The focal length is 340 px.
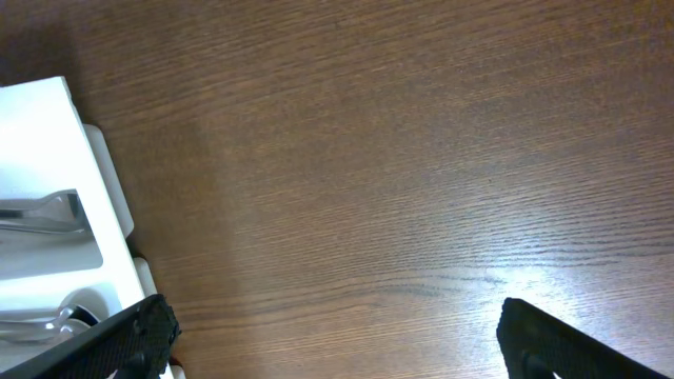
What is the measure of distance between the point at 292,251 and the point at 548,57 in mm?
214

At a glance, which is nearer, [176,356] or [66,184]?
[66,184]

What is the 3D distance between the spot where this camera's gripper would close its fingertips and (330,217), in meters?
0.154

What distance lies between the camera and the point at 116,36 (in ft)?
0.739

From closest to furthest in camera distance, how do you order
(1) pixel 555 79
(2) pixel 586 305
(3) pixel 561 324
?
(3) pixel 561 324 < (1) pixel 555 79 < (2) pixel 586 305

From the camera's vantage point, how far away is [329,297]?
0.266 meters

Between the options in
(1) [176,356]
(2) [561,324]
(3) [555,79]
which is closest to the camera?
(2) [561,324]

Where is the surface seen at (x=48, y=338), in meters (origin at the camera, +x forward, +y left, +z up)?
(0.286, 0.241, -0.127)

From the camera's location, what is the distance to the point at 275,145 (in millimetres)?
237

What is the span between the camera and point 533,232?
0.788 feet

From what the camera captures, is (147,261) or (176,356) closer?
(147,261)

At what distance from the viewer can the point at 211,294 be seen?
27.4cm

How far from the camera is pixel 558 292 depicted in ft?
0.822

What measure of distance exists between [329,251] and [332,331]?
7.0 cm

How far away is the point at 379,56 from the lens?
217 millimetres

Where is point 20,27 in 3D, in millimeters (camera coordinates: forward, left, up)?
(228, 211, 108)

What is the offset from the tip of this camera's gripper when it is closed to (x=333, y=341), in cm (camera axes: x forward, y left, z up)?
(18.2, 0.0, -9.0)

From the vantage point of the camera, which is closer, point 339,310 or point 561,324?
point 561,324

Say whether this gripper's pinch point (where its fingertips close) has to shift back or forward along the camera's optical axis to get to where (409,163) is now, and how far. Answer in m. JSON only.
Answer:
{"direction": "forward", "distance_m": 0.139}

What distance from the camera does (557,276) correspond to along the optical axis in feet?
0.812

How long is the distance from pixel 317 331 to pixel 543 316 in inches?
8.81

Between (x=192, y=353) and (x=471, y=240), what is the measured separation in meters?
0.248

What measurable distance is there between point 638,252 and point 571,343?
0.788 ft

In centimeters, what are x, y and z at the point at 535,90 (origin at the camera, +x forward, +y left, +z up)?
(21.6, -12.8, 6.2)

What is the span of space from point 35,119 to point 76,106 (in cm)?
5.1

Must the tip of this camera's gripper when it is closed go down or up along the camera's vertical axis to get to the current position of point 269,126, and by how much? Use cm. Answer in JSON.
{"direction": "up", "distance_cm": 7.7}

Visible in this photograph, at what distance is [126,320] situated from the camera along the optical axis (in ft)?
0.247
